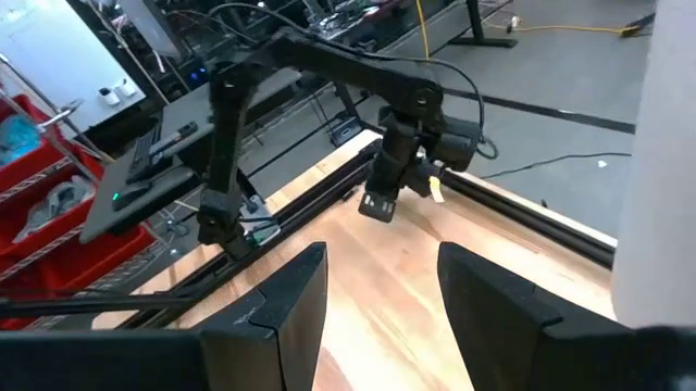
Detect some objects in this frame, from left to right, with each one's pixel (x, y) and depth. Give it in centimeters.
red plastic bin: [11, 175]; 178.0 cm
red plastic bin: [14, 212]; 196.2 cm
whiteboard: [46, 40]; 230.6 cm
red plastic bin: [74, 265]; 208.5 cm
black computer mouse: [126, 196]; 103.0 cm
black keyboard: [140, 164]; 115.1 cm
gray desk: [178, 180]; 102.7 cm

